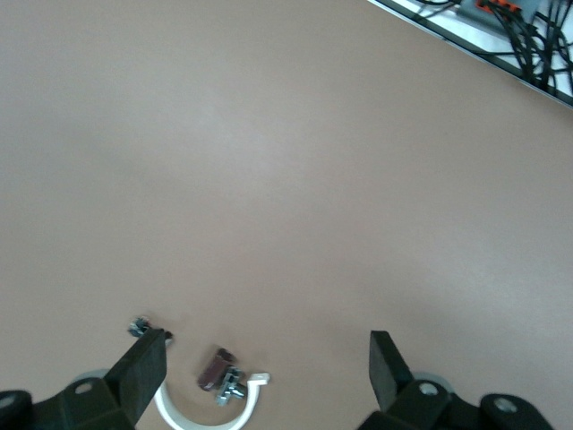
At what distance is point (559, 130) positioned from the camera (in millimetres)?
500

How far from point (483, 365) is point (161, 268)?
0.52m

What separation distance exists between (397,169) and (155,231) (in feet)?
1.29

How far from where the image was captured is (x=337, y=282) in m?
0.54

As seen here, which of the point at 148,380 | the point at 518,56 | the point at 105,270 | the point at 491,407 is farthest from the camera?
the point at 105,270

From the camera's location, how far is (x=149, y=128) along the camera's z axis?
55.8 centimetres

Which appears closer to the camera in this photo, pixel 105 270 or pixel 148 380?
pixel 148 380

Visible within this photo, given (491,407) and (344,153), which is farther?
(344,153)

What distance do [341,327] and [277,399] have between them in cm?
15.6

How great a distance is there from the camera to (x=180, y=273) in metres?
0.56

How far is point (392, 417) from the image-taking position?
90 millimetres

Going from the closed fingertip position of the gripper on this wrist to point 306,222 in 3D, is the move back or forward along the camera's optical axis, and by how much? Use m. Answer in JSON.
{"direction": "forward", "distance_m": 0.373}

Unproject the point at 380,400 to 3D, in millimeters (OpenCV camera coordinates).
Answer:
(35, 70, 133)

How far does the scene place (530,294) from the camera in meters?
0.51

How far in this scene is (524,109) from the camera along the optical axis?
0.50 m

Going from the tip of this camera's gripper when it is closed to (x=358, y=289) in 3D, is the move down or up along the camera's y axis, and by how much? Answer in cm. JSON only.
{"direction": "down", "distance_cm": 4.6}

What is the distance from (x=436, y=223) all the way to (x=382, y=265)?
0.10 metres

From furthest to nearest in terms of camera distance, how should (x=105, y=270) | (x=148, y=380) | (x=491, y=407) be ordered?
1. (x=105, y=270)
2. (x=148, y=380)
3. (x=491, y=407)

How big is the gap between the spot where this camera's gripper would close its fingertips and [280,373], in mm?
422

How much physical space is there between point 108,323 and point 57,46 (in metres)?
0.47

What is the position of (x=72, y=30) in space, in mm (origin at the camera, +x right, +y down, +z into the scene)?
(-358, -309, 566)

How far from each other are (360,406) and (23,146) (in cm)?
69.4

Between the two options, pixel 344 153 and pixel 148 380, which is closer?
pixel 148 380

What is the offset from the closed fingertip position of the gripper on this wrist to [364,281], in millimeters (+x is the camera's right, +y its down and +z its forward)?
(126, 34, 367)

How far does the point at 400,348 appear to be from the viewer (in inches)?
20.78

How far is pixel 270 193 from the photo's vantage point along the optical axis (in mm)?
542

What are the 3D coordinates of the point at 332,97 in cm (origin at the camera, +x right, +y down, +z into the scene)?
(6.6, -18.6, 53.0)
